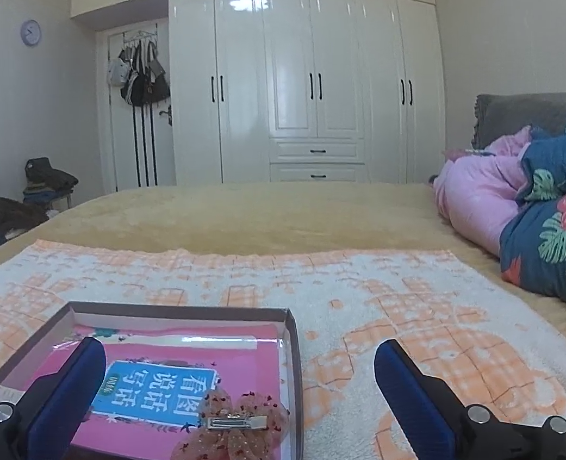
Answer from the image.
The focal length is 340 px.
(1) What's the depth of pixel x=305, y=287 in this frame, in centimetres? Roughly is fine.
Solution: 51 cm
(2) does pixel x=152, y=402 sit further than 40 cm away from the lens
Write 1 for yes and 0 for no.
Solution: 0
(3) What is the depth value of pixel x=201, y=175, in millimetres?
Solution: 2690 mm
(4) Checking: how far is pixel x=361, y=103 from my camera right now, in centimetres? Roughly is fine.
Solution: 258 cm
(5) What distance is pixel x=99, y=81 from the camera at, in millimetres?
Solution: 2870 mm
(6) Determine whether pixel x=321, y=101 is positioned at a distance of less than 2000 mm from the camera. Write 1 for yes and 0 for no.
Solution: 0
